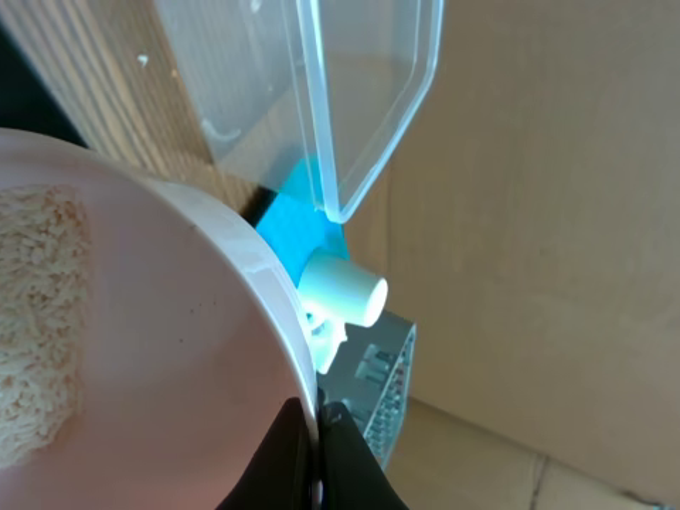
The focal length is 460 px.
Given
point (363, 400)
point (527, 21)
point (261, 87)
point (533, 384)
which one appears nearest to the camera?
point (261, 87)

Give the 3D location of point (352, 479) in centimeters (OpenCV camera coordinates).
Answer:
(0.2, 3.0, 6.1)

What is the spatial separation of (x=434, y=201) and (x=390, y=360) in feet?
0.828

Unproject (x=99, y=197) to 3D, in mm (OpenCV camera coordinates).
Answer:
(-55, -13, 101)

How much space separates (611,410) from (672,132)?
645 millimetres

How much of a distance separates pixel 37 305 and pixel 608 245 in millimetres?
690

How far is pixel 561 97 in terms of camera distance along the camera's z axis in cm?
52.1

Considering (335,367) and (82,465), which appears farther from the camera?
(335,367)

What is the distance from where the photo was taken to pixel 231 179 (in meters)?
0.337

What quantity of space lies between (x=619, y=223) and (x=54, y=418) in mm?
661

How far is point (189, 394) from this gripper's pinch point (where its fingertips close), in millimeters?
40

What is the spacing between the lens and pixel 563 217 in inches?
25.19

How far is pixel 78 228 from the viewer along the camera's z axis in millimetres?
105

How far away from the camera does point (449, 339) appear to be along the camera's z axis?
1009 millimetres

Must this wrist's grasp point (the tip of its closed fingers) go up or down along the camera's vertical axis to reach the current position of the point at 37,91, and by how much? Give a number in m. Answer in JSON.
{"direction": "up", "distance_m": 0.088}

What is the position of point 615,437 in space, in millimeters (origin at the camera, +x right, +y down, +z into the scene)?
(585, 388, 1004)

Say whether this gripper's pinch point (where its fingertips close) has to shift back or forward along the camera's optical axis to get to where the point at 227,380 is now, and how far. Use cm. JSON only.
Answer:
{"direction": "forward", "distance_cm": 1.9}

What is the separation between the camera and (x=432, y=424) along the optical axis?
131.0cm

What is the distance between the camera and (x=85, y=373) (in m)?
0.118

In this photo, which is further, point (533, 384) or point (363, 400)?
point (533, 384)

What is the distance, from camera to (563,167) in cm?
58.3

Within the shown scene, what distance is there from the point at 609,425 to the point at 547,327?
13.21 inches

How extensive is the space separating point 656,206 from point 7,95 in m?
0.646

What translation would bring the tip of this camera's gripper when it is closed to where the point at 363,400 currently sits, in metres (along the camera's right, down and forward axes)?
(0.039, 0.174, 0.566)

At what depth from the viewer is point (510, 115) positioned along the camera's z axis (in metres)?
0.562

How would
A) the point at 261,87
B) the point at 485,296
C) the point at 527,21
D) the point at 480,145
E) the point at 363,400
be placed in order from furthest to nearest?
1. the point at 485,296
2. the point at 363,400
3. the point at 480,145
4. the point at 527,21
5. the point at 261,87

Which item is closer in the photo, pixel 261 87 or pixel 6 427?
pixel 6 427
